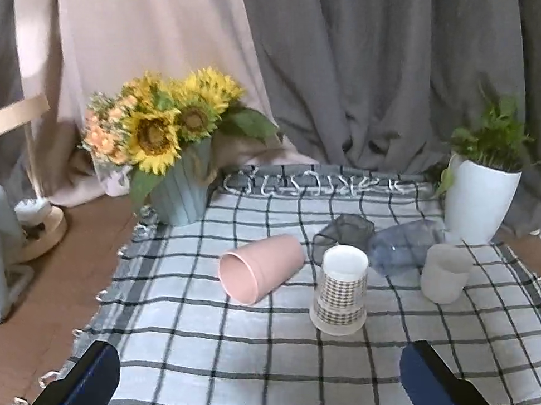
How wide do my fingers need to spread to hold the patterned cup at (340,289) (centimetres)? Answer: 5.6cm
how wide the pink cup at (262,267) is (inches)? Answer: 2.7in
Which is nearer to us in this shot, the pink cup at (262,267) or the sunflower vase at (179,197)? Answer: the pink cup
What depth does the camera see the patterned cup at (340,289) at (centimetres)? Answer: 36.3cm
